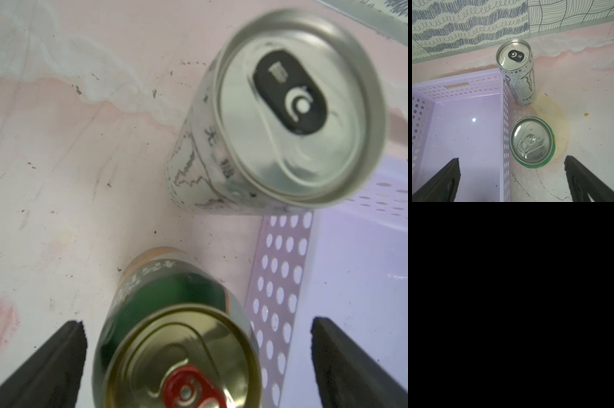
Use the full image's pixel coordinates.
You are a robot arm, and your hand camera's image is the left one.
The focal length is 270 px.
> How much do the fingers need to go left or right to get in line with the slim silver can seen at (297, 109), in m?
My estimate is 0.028 meters right.
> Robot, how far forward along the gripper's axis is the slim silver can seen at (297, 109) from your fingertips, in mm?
About 15 millimeters, forward only.
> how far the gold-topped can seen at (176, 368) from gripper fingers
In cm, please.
About 1.2 centimeters from the gold-topped can seen at (176, 368).
